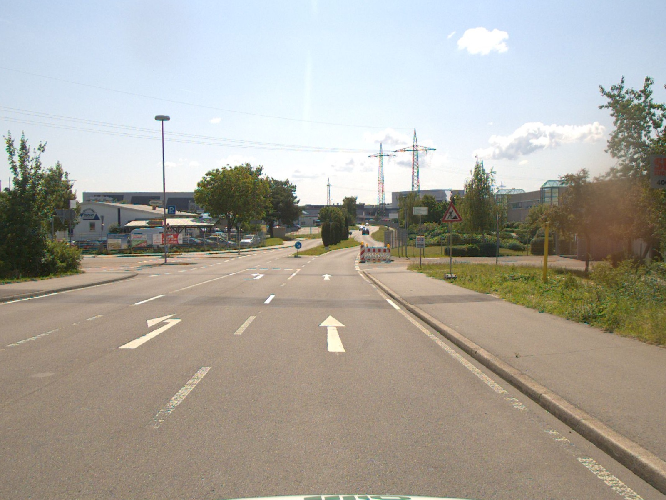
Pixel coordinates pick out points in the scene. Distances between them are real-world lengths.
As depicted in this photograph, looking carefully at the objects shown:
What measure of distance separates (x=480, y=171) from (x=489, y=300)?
46.8m

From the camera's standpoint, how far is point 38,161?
2733 cm

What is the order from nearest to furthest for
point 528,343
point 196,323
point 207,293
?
1. point 528,343
2. point 196,323
3. point 207,293

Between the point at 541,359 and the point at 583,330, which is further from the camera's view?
the point at 583,330

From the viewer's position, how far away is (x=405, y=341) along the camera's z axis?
11.0 meters

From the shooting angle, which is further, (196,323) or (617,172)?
(617,172)

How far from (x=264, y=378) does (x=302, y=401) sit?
1281 millimetres

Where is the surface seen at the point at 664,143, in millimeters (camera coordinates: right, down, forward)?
(7810, -2394, 15936)

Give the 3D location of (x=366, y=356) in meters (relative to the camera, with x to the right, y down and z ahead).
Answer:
(0.47, 1.43, 9.48)

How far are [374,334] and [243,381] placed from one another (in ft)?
15.0

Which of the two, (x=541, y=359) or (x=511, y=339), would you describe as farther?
(x=511, y=339)

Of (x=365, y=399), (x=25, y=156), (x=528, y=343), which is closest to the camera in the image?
(x=365, y=399)

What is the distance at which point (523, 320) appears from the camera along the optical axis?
41.4 ft

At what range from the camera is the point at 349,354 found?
9588 mm

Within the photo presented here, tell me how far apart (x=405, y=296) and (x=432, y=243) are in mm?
49930

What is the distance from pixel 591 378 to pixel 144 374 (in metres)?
5.10

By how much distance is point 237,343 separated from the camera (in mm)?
10540

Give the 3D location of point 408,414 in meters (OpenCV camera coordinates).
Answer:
(0.71, 1.47, 6.34)

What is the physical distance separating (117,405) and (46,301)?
12.8 meters

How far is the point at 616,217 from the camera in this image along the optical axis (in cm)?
3707

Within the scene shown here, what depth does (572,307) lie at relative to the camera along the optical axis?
13.1 metres

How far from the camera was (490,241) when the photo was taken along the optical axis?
60.3 m

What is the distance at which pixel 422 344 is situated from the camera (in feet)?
35.1
